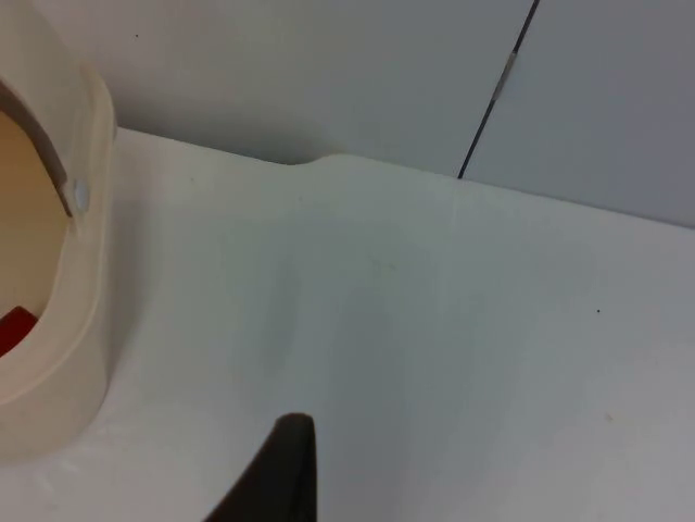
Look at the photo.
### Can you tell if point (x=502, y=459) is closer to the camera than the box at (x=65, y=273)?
no

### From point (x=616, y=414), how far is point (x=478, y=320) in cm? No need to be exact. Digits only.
13

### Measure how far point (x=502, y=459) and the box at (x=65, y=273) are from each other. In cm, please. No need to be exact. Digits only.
32

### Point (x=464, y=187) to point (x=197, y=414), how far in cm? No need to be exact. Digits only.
32

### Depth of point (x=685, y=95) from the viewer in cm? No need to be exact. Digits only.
51

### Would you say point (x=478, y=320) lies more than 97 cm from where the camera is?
no

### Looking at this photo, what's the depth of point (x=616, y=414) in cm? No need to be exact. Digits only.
52

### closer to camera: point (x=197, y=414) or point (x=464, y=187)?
point (x=197, y=414)

